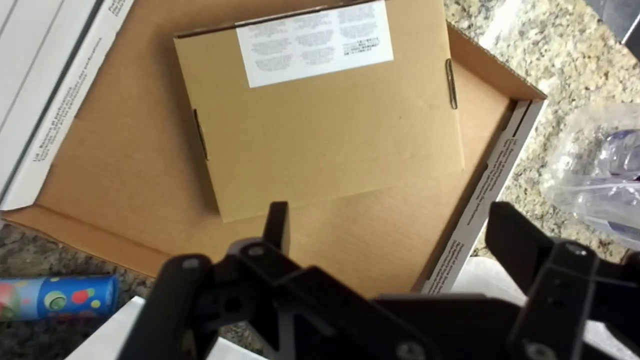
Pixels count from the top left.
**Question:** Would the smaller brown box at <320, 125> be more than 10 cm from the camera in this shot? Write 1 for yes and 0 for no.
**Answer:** 1

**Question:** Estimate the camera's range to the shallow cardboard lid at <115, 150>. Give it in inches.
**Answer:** It's roughly 12.8 in from the lens.

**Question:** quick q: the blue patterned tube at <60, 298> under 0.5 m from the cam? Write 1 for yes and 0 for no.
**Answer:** 1

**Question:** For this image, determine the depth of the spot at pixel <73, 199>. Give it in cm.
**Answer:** I'd say 32.1 cm.

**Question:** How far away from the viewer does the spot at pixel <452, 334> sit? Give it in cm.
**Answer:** Looks like 8.4 cm.

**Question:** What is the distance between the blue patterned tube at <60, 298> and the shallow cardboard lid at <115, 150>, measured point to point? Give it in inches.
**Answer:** Around 5.1 in.

